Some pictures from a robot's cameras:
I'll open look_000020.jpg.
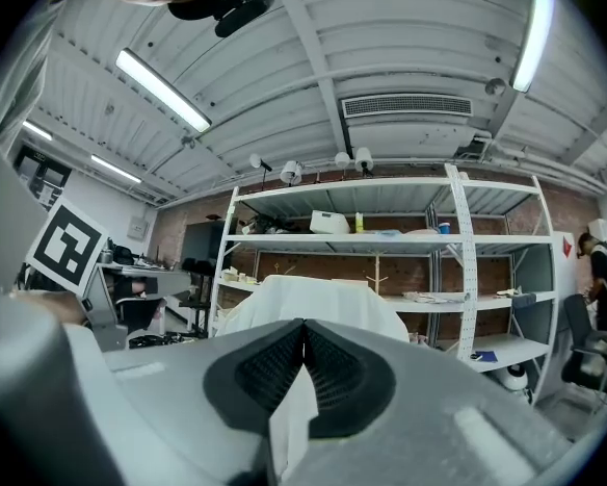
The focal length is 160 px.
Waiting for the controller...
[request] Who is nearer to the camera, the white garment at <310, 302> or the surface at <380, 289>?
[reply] the white garment at <310, 302>
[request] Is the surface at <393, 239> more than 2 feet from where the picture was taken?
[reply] yep
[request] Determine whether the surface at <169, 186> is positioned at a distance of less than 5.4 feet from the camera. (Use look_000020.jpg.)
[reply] nope
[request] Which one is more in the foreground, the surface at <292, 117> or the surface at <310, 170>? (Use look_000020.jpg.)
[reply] the surface at <292, 117>
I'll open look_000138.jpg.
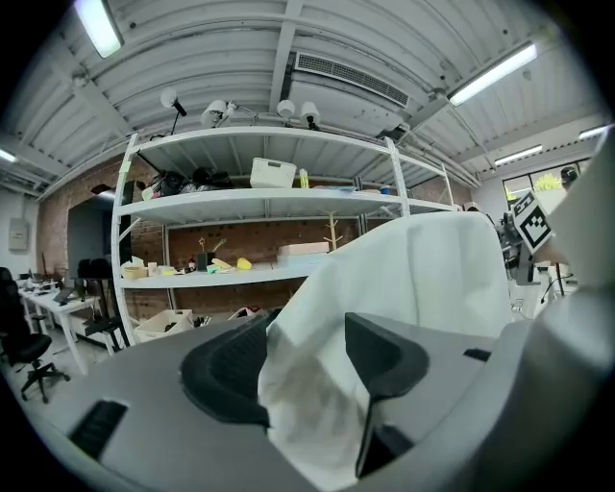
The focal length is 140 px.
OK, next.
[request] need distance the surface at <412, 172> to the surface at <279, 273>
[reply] about 5.5 feet
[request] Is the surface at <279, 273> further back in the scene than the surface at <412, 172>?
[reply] nope
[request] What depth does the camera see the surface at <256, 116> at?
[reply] about 3.8 feet
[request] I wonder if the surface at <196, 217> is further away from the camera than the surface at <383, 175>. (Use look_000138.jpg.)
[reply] nope
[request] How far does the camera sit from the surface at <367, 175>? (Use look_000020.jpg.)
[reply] about 3.8 feet
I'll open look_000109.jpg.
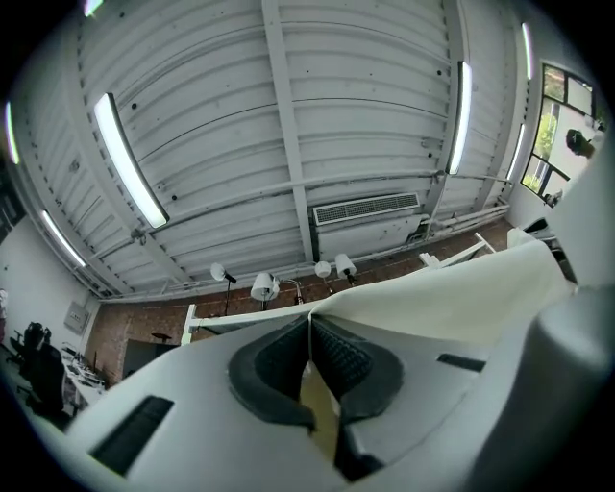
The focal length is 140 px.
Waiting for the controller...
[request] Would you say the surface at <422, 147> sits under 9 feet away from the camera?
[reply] yep
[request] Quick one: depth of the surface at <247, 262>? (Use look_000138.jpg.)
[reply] about 2.5 feet
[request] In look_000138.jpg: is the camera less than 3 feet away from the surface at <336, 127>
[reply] nope
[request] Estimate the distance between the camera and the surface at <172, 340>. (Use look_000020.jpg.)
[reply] about 4.6 feet
